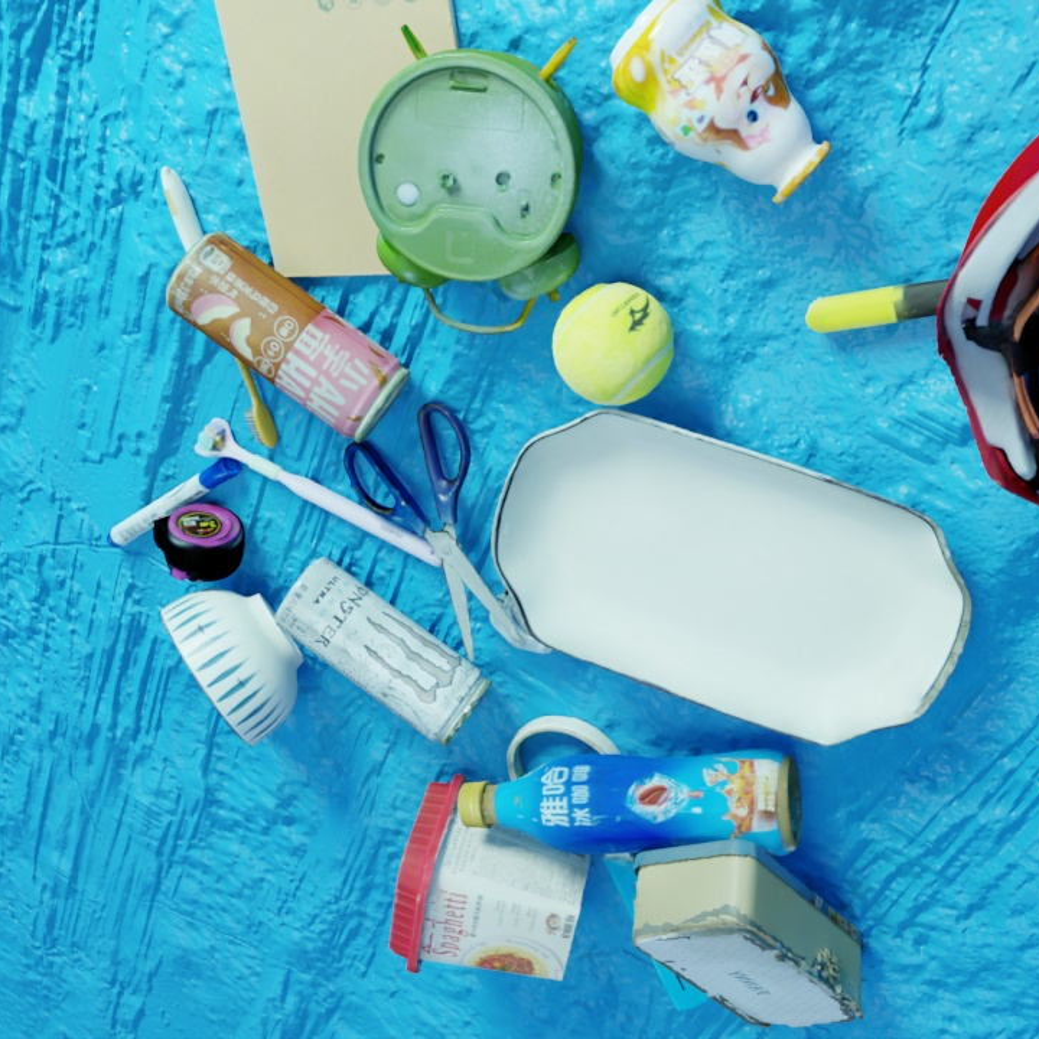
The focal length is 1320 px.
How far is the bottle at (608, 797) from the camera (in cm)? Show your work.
Edge pixels: (459, 801), (798, 801)
Physical size: about 21.7 cm
Size in pixels = 798 - 459 = 339 px
Distance = focal length * physical size / size in pixels = 1320 * 21.7 / 339 = 84.5 cm
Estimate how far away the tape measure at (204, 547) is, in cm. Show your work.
Edge pixels: (153, 538), (245, 538)
Physical size: about 6.4 cm
Size in pixels = 245 - 153 = 92 px
Distance = focal length * physical size / size in pixels = 1320 * 6.4 / 92 = 91.8 cm
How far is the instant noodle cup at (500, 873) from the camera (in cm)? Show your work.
Edge pixels: (463, 777), (463, 966)
Physical size: about 13.3 cm
Size in pixels = 966 - 777 = 189 px
Distance = focal length * physical size / size in pixels = 1320 * 13.3 / 189 = 92.9 cm
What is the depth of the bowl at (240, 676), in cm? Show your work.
Edge pixels: (187, 594), (278, 726)
Physical size: about 11.4 cm
Size in pixels = sqrt((278 - 187)^2 + (726 - 594)^2) = 160 px
Distance = focal length * physical size / size in pixels = 1320 * 11.4 / 160 = 94.0 cm
